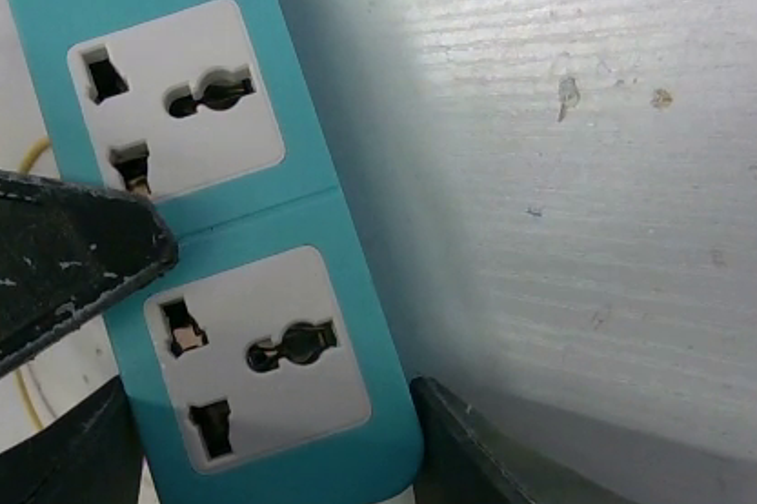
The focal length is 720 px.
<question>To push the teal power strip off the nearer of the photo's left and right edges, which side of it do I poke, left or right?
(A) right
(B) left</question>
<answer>(A) right</answer>
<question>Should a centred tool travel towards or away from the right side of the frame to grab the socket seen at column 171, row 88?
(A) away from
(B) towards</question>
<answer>(A) away from</answer>
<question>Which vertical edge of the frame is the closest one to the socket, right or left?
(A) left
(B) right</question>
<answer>(A) left</answer>
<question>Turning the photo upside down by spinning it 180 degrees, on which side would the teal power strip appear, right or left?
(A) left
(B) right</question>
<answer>(B) right</answer>
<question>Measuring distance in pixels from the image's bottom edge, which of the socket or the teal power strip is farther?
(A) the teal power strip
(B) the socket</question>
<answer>(B) the socket</answer>
